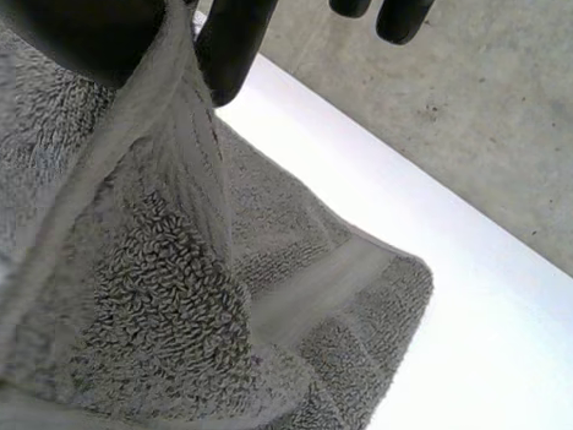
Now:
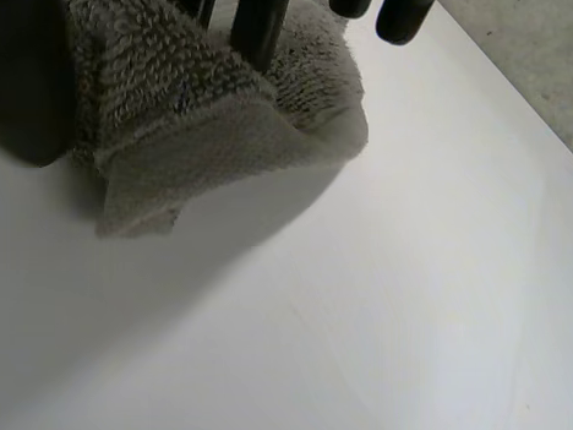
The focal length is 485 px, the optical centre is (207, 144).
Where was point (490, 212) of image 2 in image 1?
out of view
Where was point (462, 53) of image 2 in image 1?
[516, 261]
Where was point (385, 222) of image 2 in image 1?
out of view
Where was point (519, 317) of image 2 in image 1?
out of view
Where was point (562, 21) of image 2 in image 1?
out of view
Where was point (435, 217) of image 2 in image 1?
out of view
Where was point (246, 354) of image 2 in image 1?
out of view
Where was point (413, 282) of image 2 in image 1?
out of view
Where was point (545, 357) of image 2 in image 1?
out of view
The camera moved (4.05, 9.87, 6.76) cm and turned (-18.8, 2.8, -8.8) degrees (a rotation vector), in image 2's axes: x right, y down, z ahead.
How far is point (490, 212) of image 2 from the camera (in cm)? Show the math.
Match in image 1: out of view, so can't triangulate
Depth ≈ 36.9 cm
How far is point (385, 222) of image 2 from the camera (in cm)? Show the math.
Match in image 1: out of view, so can't triangulate
Depth ≈ 30.3 cm
